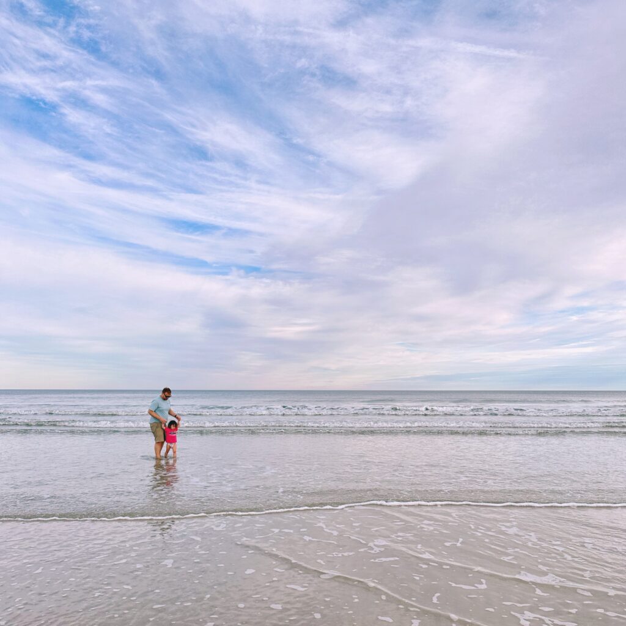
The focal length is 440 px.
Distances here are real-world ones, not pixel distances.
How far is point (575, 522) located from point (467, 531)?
6.59 ft

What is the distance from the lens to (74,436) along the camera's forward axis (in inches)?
742

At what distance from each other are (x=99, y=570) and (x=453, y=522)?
201 inches

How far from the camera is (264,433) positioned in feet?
65.0

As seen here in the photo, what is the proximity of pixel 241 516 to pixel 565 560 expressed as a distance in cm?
476

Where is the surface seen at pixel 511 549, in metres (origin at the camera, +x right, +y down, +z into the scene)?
(2.64, 3.14, 5.79)

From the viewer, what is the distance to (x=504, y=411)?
117 ft

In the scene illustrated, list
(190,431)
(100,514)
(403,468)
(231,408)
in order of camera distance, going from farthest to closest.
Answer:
(231,408) → (190,431) → (403,468) → (100,514)

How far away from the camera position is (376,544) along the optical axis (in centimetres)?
596

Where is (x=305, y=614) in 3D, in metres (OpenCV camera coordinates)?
(-0.07, 2.85, 4.11)

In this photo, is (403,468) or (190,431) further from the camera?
(190,431)

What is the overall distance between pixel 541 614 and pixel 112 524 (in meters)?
6.08

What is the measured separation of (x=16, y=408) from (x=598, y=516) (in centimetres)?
4483

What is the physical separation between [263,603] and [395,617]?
50.9 inches

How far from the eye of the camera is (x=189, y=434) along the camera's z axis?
19.2 m

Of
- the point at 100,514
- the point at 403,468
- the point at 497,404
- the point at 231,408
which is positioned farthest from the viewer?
the point at 497,404

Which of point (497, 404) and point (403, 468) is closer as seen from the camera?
point (403, 468)

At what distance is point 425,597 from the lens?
14.6 ft

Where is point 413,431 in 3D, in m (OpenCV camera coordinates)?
(4.79, 5.64, 20.75)

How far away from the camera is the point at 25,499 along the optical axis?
27.5 ft

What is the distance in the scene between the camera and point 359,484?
31.4ft

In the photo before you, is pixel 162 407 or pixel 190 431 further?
pixel 190 431

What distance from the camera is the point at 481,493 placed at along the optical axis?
881 centimetres
